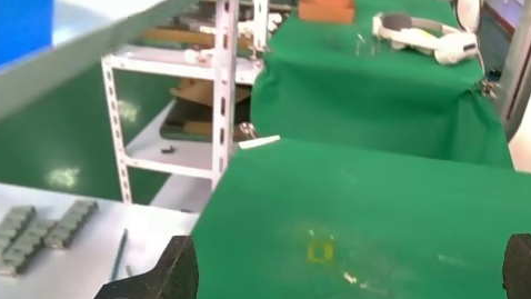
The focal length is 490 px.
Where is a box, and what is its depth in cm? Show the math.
Position in the image: (322, 6)
Endpoints: (299, 4), (353, 8)
Size in the image = sqrt((353 - 299)^2 + (8 - 4)^2) = 54 px
Physical size ≈ 17.2 cm
Depth = focal length * physical size / size in the image = 490 * 17.2 / 54 = 156.1 cm
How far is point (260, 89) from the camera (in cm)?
126.2
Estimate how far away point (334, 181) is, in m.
0.73
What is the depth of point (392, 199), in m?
0.71
